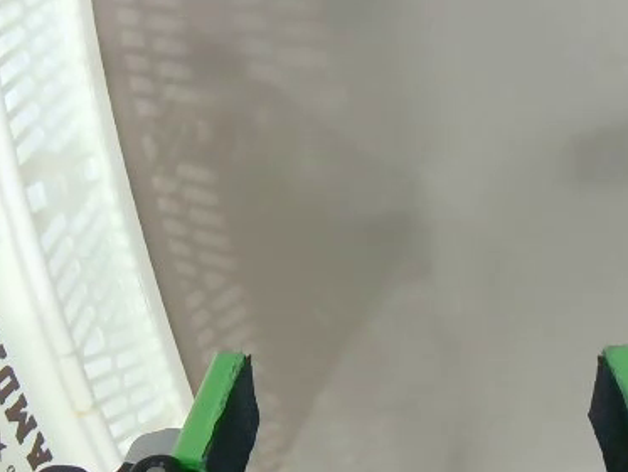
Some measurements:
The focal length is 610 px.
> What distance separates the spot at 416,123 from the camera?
0.264m
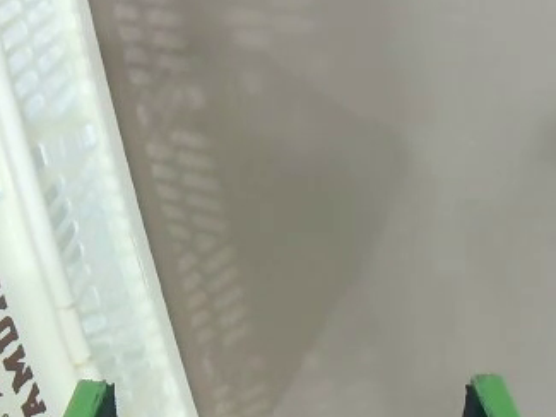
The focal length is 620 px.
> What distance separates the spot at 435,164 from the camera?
0.286m
